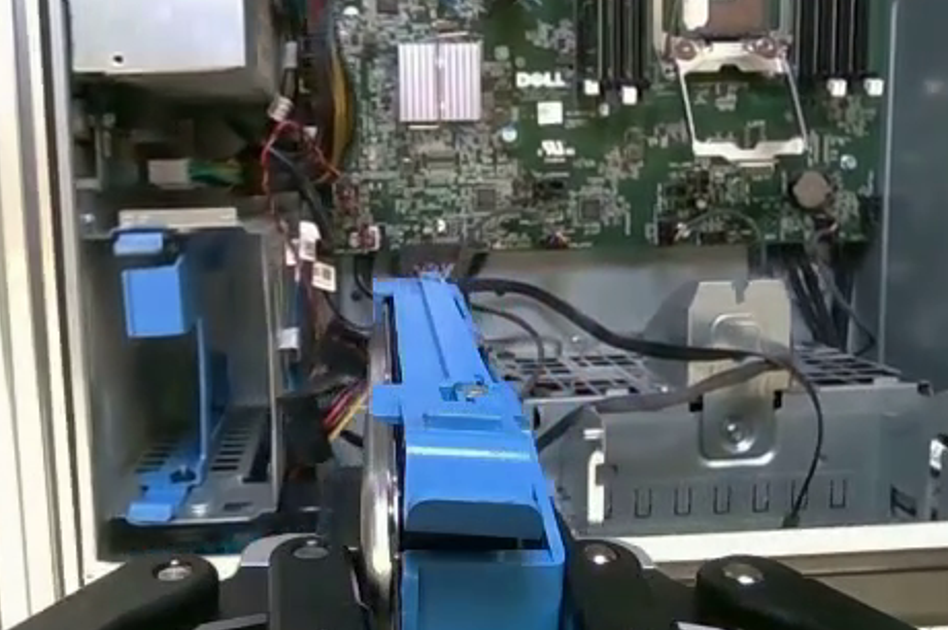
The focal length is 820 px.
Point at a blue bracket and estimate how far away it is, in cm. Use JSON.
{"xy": [481, 538], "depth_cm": 10.8}
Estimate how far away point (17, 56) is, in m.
0.449
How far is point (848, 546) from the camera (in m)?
0.321
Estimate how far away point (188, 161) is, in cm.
35.6
